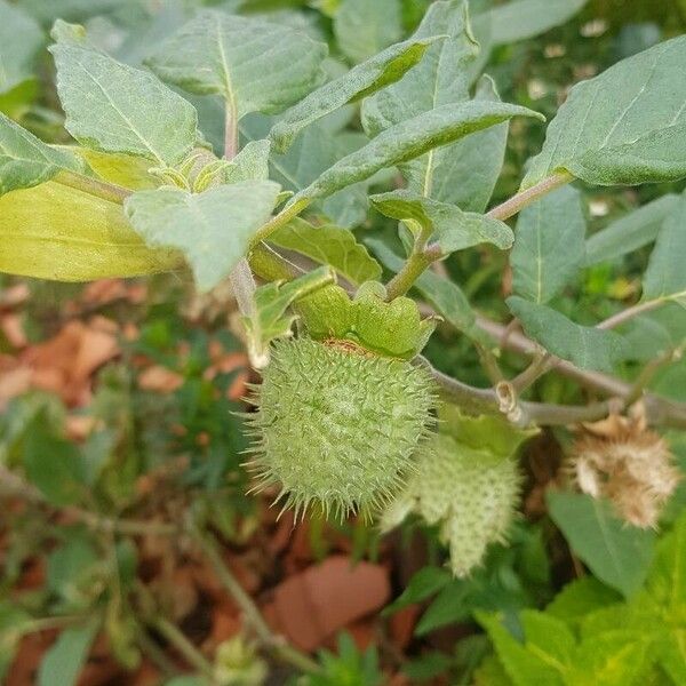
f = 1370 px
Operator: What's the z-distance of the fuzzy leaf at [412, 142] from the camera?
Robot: ~0.255 m
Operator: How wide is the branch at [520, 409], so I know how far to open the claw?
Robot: ~0.005 m
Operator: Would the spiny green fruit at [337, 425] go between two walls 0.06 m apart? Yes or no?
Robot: yes
